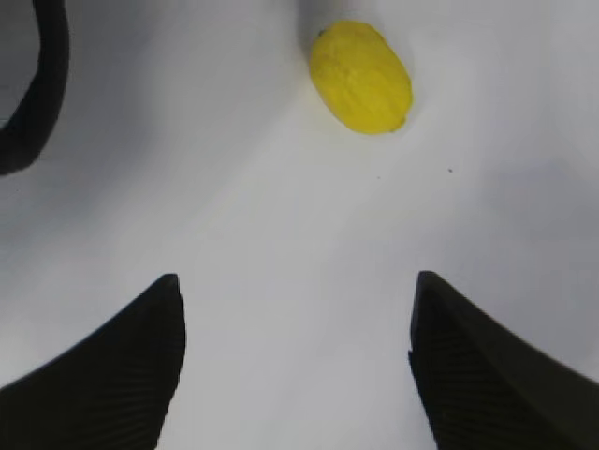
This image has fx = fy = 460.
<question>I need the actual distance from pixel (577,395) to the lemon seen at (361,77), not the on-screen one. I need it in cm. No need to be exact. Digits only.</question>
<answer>20</answer>
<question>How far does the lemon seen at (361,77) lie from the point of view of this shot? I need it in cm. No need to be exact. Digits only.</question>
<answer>24</answer>
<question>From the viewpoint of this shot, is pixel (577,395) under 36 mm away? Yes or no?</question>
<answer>No.</answer>
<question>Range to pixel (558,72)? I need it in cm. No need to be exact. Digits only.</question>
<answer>31</answer>
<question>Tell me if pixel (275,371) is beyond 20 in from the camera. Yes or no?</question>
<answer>No.</answer>
